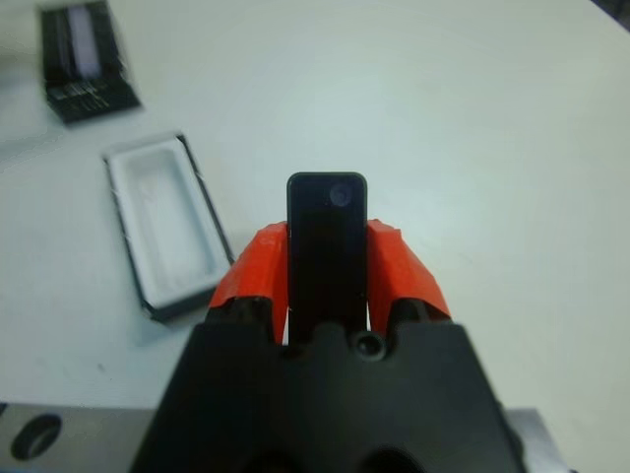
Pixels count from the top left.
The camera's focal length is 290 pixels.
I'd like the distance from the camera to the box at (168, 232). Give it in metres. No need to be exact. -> I'd estimate 0.18m.
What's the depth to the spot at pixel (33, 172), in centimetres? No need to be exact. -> It's 19cm away.
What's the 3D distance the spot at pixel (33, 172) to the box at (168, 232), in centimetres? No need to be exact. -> Close to 11cm.
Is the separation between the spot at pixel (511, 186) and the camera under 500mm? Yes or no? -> yes
